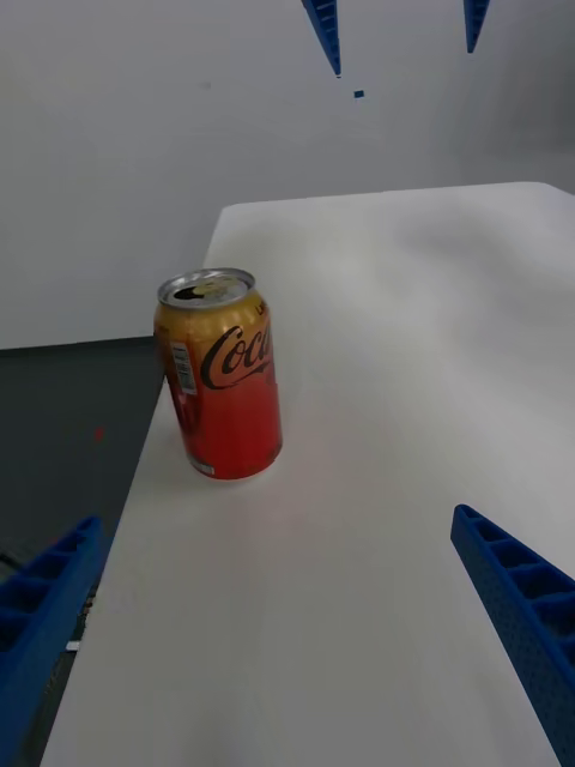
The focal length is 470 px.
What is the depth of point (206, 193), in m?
1.560
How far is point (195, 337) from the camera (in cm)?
23.5
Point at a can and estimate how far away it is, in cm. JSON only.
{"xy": [216, 350], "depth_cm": 23.8}
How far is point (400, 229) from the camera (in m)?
0.711
